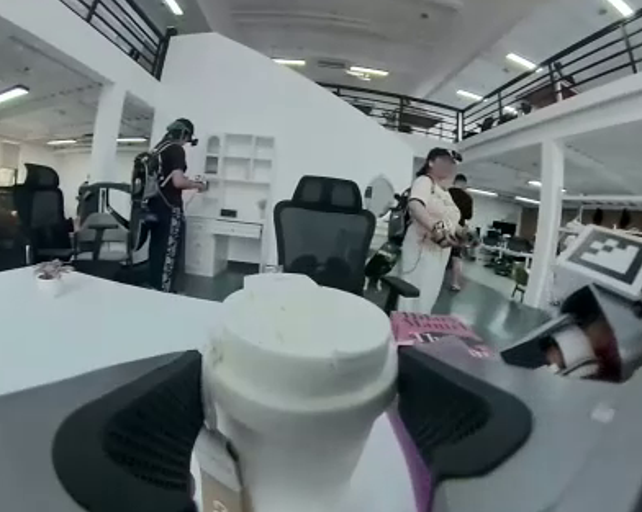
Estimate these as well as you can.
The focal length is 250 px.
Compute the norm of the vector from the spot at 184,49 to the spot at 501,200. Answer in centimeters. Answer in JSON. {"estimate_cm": 763.5}
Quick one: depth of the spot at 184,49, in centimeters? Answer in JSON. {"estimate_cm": 275.8}
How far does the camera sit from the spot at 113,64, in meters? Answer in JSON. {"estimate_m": 1.888}
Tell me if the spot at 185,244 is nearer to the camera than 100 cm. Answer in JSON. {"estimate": false}
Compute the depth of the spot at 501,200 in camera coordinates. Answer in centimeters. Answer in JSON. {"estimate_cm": 559.3}
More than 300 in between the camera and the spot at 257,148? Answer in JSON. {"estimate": false}
